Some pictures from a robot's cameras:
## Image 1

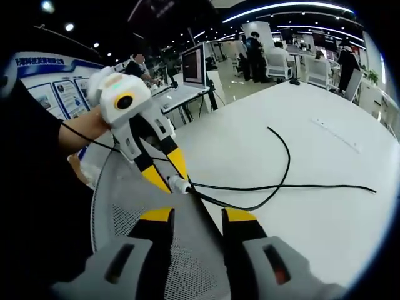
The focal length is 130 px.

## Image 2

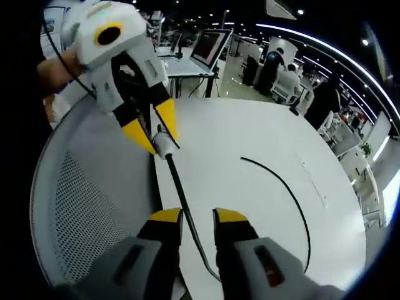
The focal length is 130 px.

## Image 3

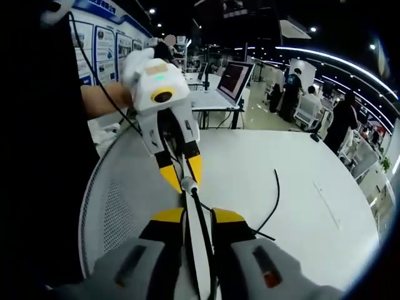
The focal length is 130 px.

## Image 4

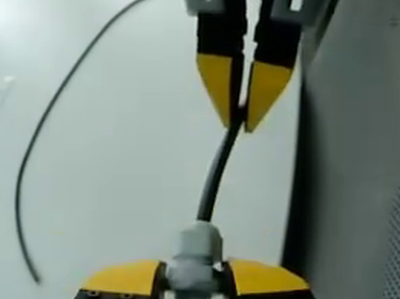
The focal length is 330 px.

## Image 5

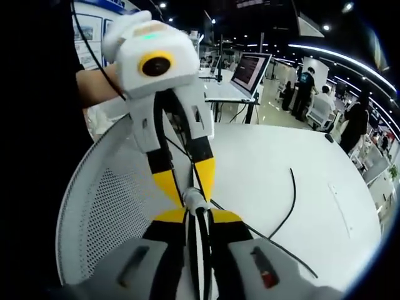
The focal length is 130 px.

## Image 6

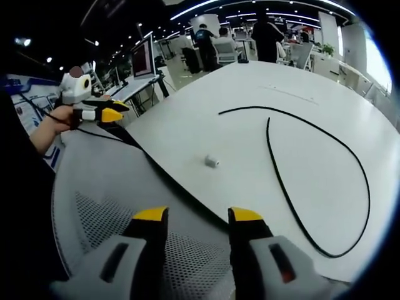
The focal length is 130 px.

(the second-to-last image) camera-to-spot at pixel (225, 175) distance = 40.2 centimetres
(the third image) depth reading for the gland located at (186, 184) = 18.9 centimetres
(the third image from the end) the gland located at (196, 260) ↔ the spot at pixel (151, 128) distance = 30.0 centimetres
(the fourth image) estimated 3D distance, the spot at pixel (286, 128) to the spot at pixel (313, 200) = 8.5 centimetres
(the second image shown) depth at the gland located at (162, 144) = 14.0 centimetres
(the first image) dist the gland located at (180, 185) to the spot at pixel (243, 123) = 47.6 centimetres
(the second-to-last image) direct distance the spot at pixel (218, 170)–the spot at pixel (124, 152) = 29.5 centimetres
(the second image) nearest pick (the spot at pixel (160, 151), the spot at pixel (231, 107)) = the spot at pixel (160, 151)
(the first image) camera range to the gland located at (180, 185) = 16.7 centimetres
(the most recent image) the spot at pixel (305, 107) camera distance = 36.8 centimetres
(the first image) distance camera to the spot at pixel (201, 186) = 38.7 centimetres
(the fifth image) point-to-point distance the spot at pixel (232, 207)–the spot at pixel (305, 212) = 24.9 centimetres
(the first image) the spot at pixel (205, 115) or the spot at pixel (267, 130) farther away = the spot at pixel (205, 115)
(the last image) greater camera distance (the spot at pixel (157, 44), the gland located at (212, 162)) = the spot at pixel (157, 44)
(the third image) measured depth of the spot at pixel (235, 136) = 68.7 centimetres
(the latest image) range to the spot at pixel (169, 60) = 399.1 centimetres
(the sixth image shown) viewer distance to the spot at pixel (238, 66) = 86.2 centimetres
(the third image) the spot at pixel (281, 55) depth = 326.0 centimetres
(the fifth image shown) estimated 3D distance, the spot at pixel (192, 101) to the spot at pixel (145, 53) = 7.2 centimetres
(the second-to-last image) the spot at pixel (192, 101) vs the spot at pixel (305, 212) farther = the spot at pixel (305, 212)
